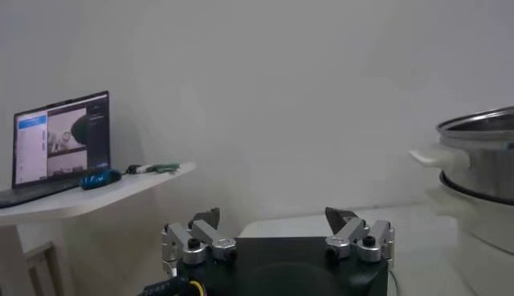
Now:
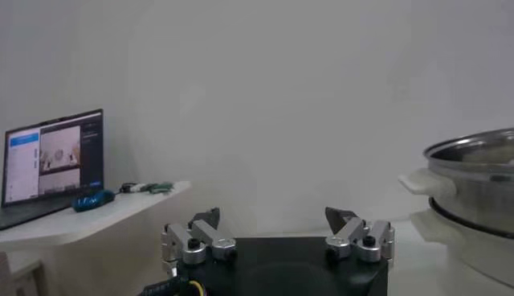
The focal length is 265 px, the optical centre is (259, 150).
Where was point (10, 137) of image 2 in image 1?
[19, 119]
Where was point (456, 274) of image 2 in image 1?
[466, 249]
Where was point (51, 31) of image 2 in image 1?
[55, 13]
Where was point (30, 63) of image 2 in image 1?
[36, 46]
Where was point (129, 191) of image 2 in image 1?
[135, 172]
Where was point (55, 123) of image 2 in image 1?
[62, 105]
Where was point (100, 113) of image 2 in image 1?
[106, 94]
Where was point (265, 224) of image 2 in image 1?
[271, 206]
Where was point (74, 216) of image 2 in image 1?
[81, 193]
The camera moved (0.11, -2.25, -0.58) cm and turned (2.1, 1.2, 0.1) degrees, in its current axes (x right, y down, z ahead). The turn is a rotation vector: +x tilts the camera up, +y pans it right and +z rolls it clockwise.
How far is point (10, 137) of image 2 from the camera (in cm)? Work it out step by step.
Same point in image 1: (19, 119)
Lens distortion: small
Without the rotation = (19, 119) rotated by (-2.1, -1.2, -0.1) degrees = (10, 129)
Parallax in y = 129 − 137 = -8 px, too small to triangulate
Depth by eye ≈ 75.5 cm
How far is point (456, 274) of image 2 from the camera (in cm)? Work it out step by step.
Same point in image 1: (466, 249)
Lens distortion: small
Without the rotation = (466, 249) rotated by (-2.1, -1.2, -0.1) degrees = (460, 258)
Parallax in y = 258 − 274 = -16 px
Pixels from centre = 258 − 150 = 108 px
Depth = (focal length × move down − pixels from centre × move ahead) / parallax = (265 × (-2.25) − 108 × (-0.58)) / (-16) = (-596.25 − (-62.64)) / (-16) = -533.61 / (-16) = 33.4 cm
